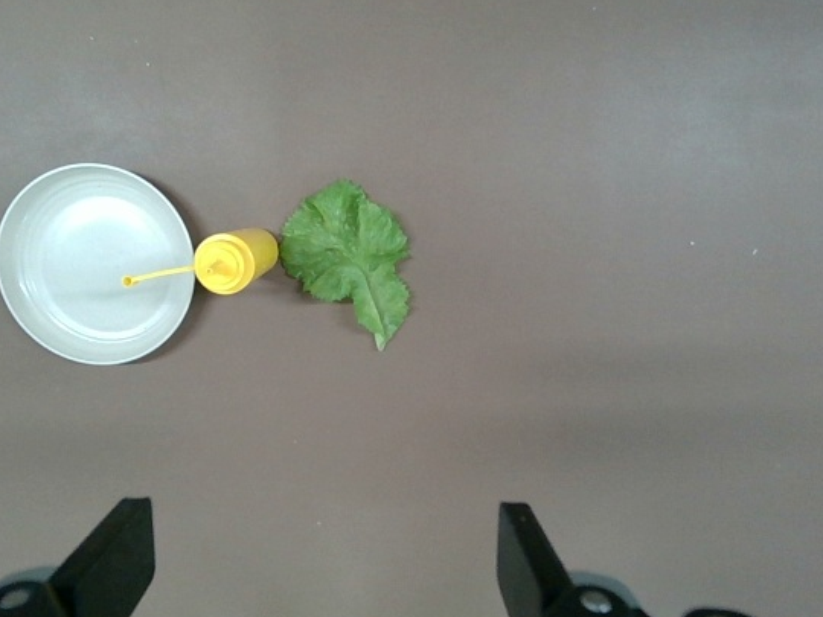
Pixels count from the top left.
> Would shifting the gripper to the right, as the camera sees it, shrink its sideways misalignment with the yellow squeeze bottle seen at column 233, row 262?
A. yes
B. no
B
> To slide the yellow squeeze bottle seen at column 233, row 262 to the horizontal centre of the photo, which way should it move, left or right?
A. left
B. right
B
